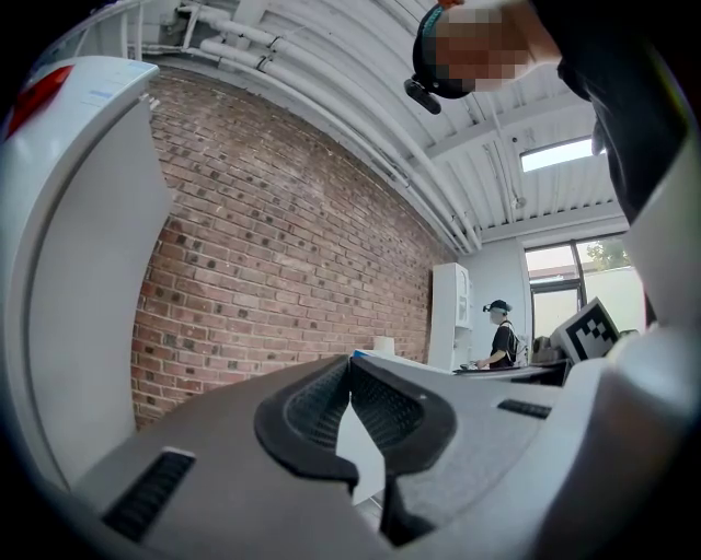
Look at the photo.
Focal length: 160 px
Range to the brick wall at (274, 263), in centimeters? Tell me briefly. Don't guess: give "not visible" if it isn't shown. Along the camera's viewing axis, the brick wall at (274, 263) is 74.9 centimeters out.
